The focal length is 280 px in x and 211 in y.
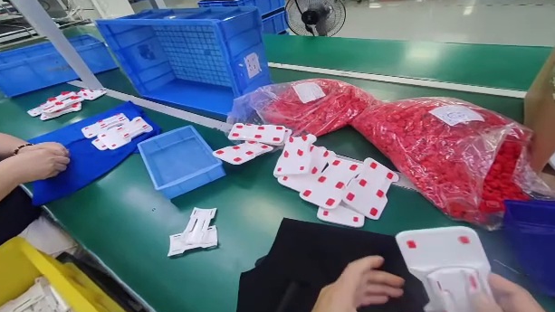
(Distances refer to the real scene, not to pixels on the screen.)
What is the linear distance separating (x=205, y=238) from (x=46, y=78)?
1287 millimetres

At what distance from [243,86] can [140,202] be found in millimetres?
407

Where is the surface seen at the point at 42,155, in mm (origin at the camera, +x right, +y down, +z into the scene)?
(-469, -1, 545)

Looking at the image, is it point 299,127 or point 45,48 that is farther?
point 45,48

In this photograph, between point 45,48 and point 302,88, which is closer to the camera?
point 302,88

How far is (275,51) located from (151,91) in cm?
72.8

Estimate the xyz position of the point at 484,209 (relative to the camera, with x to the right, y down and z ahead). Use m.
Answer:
(0.319, 0.103, 0.495)

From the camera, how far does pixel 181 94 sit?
0.947 metres

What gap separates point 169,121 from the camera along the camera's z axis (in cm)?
81.6

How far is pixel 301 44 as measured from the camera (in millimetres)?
1414

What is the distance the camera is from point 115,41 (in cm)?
75.4

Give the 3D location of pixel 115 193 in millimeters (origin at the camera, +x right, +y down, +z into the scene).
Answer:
(-355, 103, 631)

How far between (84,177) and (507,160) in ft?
2.839

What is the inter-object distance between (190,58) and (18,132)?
0.630 m

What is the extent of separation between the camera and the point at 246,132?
25.85 inches

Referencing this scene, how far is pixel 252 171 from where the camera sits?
0.619 meters

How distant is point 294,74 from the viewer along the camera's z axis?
107.9 cm

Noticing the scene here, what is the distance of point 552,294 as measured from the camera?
39.2 centimetres

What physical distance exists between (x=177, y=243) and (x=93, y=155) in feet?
1.366

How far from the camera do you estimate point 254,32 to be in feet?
2.040
